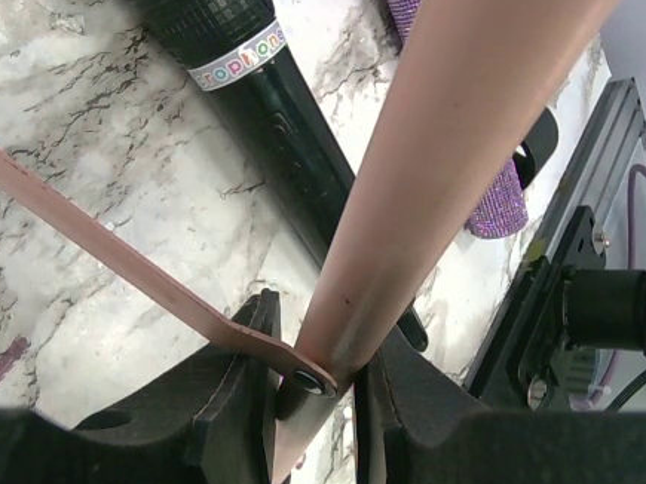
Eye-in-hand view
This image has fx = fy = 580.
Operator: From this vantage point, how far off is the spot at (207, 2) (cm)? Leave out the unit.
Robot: 18.3
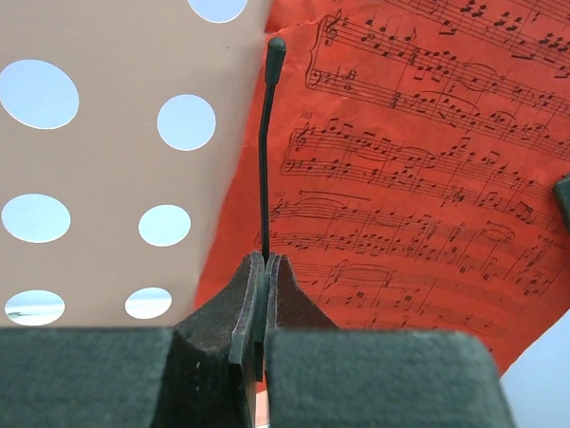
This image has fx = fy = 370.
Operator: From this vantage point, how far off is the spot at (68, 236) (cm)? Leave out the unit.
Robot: 13.6
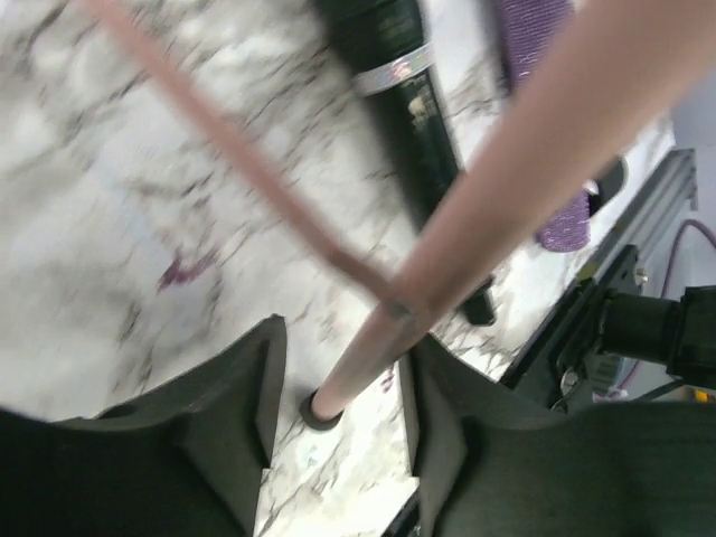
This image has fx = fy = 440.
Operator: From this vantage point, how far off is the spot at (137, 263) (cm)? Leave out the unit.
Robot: 16.5
